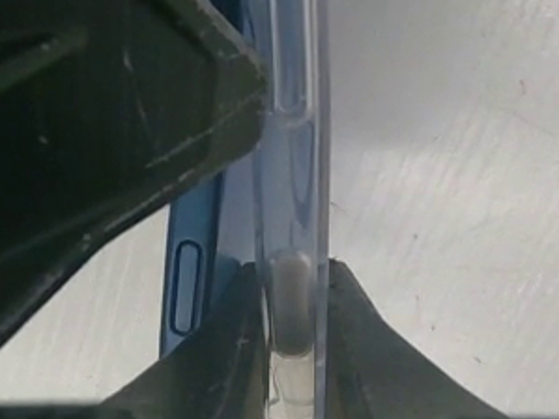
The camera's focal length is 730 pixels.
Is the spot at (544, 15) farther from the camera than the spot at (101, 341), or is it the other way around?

As for the spot at (544, 15) and the spot at (101, 341), the farther away is the spot at (101, 341).

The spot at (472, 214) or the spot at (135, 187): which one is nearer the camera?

Checking the spot at (472, 214) against the spot at (135, 187), the one with less depth is the spot at (135, 187).

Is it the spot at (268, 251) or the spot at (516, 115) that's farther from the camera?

Of the spot at (268, 251) and the spot at (516, 115), the one with the larger depth is the spot at (516, 115).

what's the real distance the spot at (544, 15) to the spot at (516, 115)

The 3D distance between the spot at (544, 15) and the spot at (516, 115) comes to 2.3 cm.

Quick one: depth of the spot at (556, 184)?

The camera sees the spot at (556, 184) at a depth of 17.2 cm.

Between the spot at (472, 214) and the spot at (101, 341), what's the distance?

The distance of the spot at (472, 214) from the spot at (101, 341) is about 11.6 cm.

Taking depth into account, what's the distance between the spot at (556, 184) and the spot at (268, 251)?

Measured in 3D, the distance from the spot at (556, 184) to the spot at (268, 251) is 8.5 cm.

